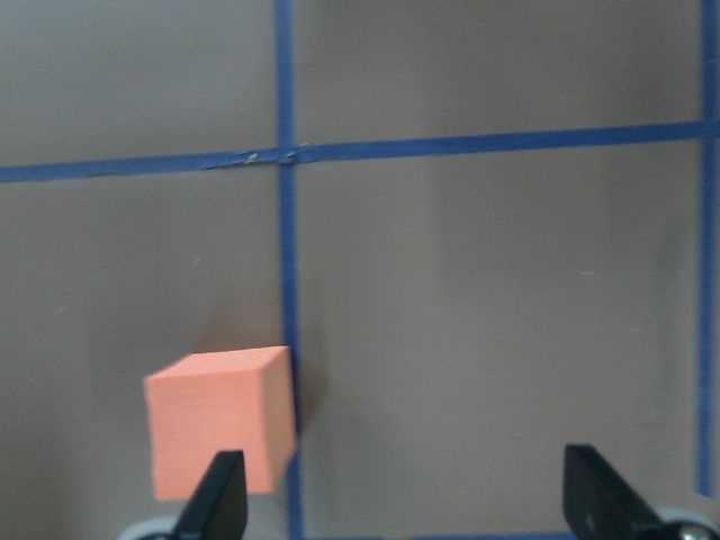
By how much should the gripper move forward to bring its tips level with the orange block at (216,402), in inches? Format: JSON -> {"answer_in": 3.8}
